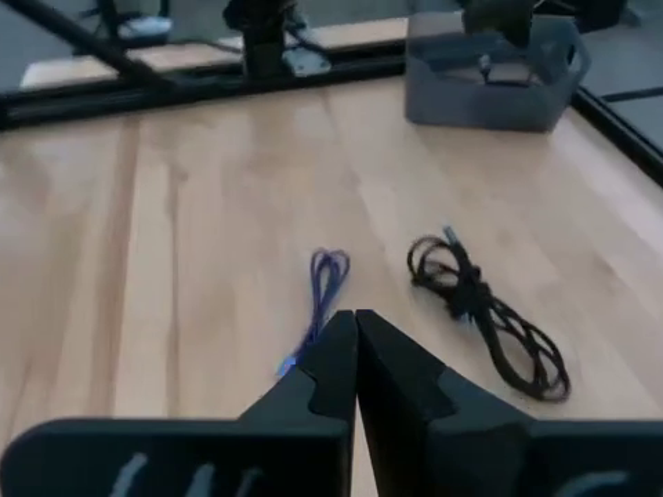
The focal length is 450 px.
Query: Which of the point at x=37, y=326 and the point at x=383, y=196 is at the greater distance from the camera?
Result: point at x=383, y=196
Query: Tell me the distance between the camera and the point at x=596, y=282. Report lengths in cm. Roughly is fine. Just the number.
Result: 38
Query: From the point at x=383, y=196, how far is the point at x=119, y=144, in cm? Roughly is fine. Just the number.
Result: 32
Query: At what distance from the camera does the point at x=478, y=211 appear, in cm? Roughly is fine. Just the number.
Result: 44
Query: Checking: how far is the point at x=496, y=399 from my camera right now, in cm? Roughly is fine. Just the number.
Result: 6
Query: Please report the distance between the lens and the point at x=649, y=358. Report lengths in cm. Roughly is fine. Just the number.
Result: 33
